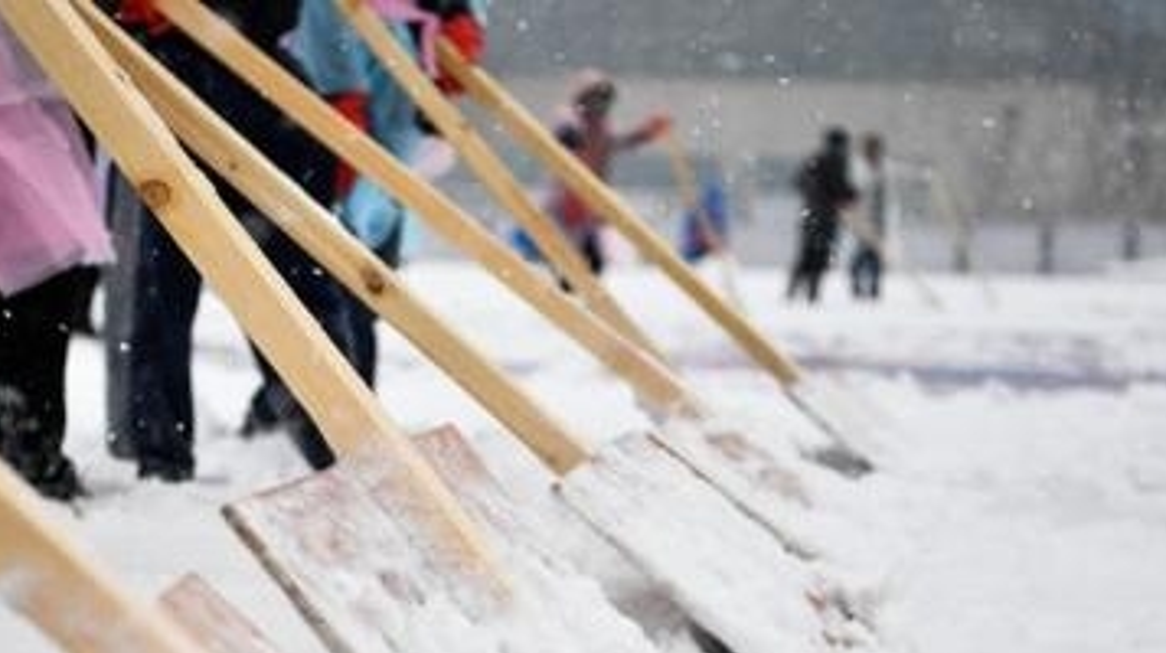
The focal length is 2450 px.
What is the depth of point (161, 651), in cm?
163.7
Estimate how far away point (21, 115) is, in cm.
316.2
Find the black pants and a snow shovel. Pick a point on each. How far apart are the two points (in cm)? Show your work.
Black pants: at (184, 282), depth ≈ 374.4 cm
Snow shovel: at (599, 204), depth ≈ 388.3 cm
Gap in the image plane ≈ 65.8 cm
Depth gap = 388.3 - 374.4 = 13.9 cm
Total distance = sqrt(gap in the image plane^2 + depth gap^2) = sqrt(65.8^2 + 13.9^2) = 67.3 cm
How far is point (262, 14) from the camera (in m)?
3.54
